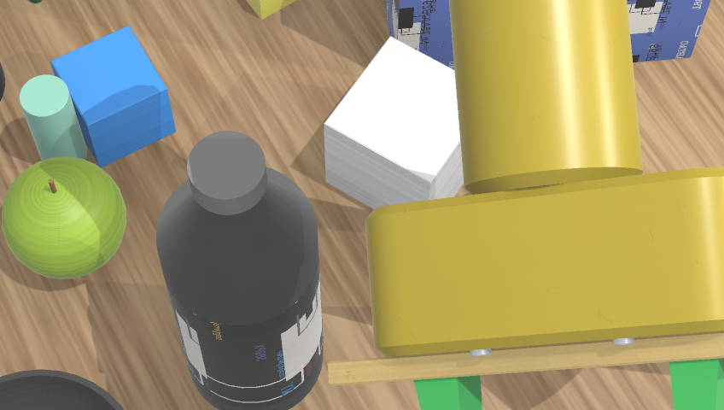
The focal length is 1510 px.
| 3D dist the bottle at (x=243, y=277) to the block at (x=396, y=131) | 15.9 cm |
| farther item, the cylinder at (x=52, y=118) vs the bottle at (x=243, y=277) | the cylinder |
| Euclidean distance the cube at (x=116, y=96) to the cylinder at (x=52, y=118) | 3.6 cm |
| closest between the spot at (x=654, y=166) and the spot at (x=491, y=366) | the spot at (x=491, y=366) |
